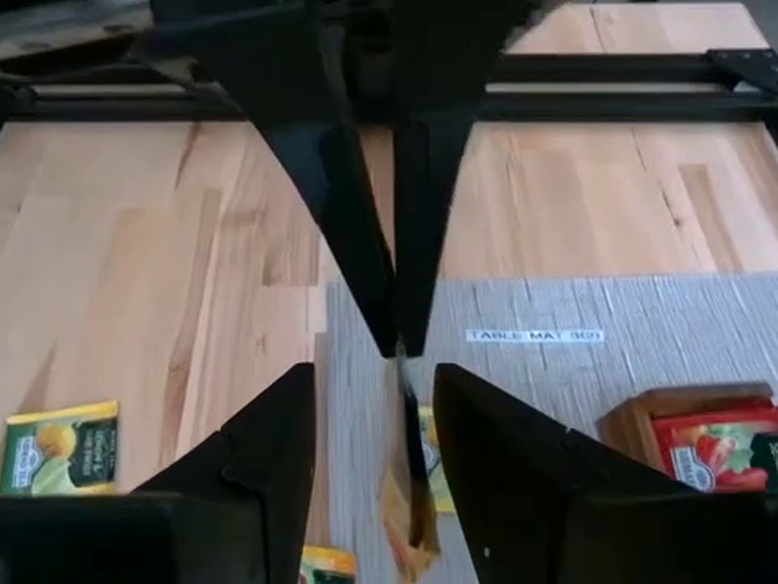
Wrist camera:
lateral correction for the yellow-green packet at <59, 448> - left
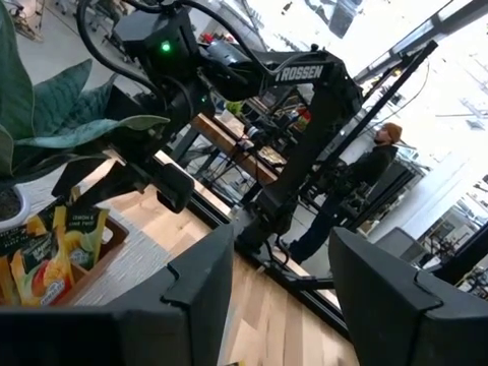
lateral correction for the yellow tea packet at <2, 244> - left
